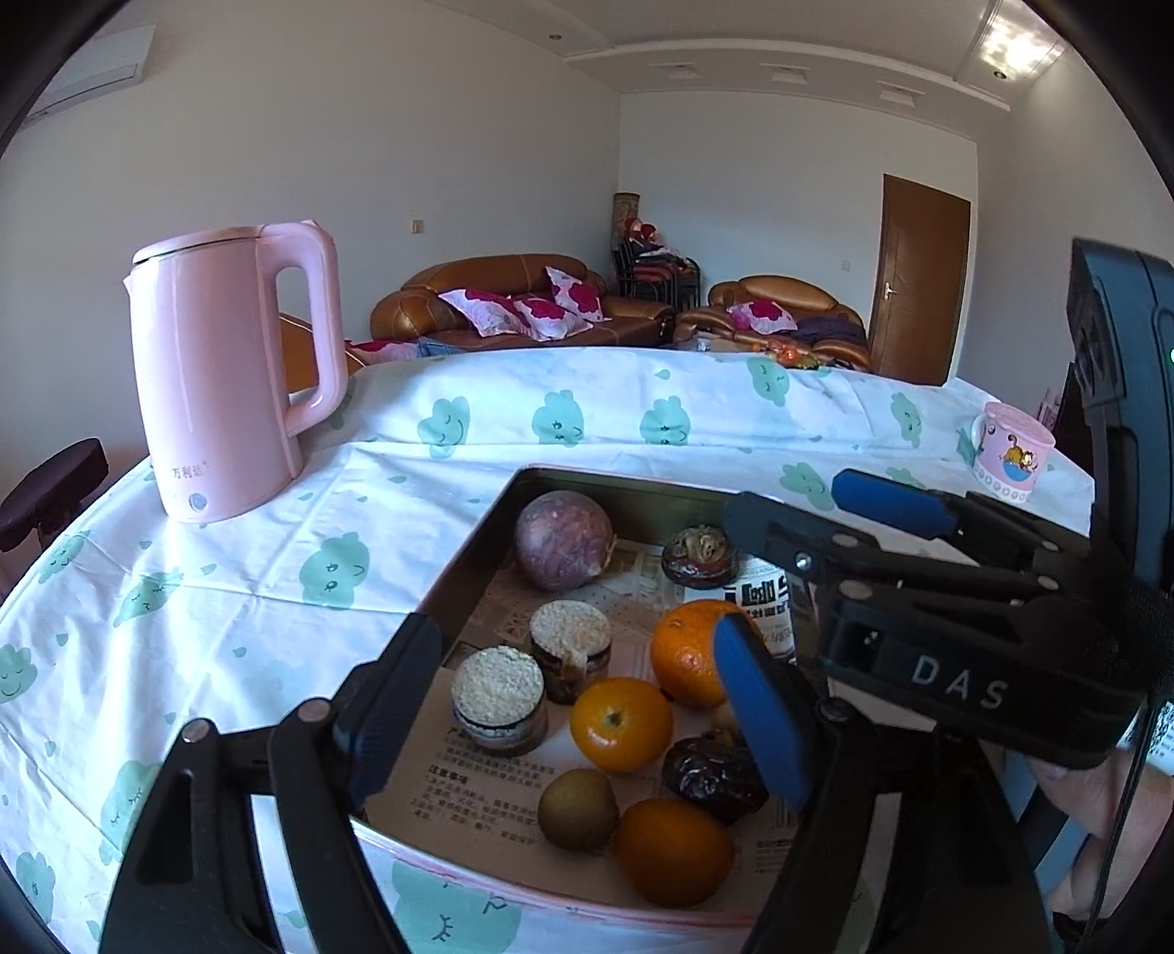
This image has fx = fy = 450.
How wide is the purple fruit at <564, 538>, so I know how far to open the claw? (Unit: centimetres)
That'd be about 4.7 cm.
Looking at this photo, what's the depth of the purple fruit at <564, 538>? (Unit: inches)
8.1 in or so.
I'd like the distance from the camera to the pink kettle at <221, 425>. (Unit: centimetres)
I'd say 25.0 cm.
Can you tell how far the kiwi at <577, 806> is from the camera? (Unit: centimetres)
About 11.5 cm.
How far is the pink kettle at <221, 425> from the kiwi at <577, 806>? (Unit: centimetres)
About 32.8 cm.
